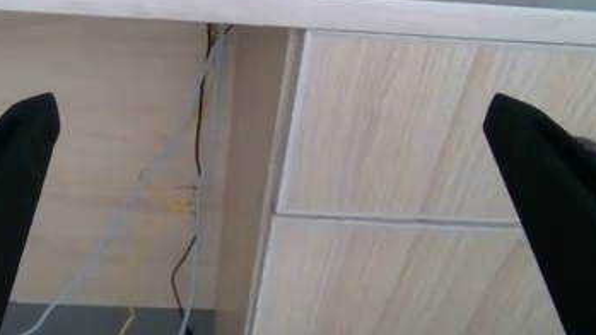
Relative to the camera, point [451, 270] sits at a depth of 16 inches.
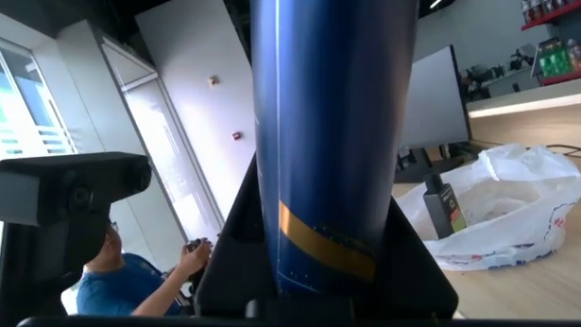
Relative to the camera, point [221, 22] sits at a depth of 146 inches.
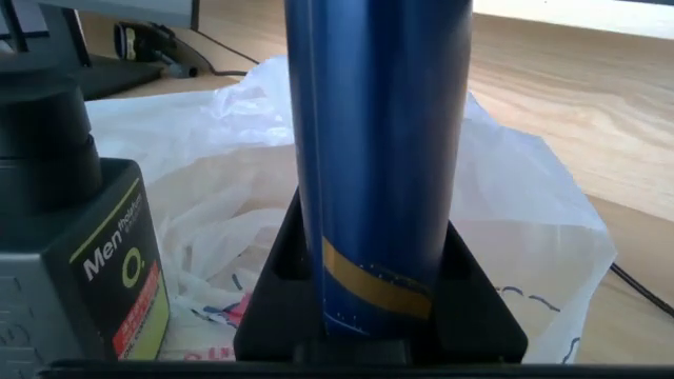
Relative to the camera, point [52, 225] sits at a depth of 4 inches.
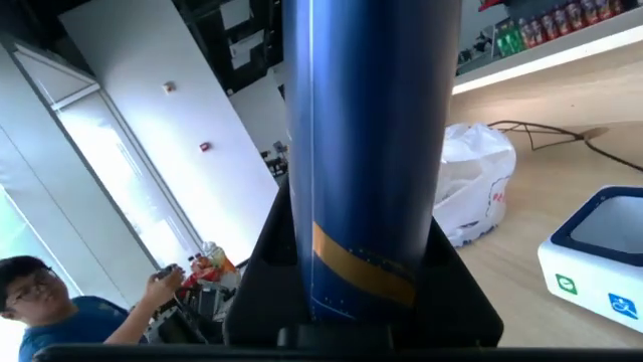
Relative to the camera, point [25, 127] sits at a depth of 87 inches.
